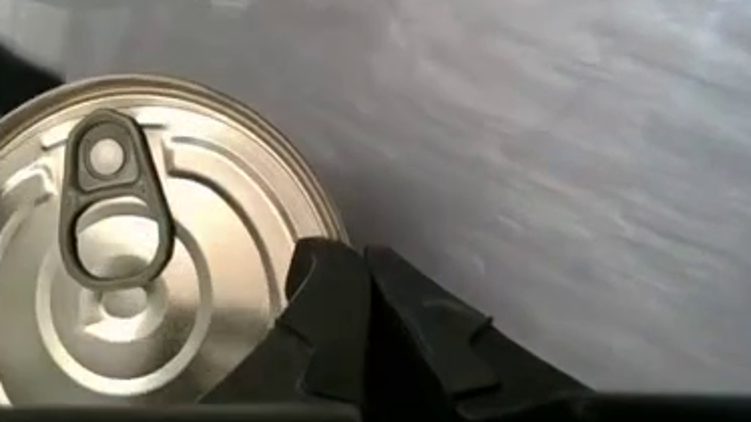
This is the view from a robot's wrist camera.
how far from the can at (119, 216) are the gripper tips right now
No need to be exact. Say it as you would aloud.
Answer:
Five centimetres.
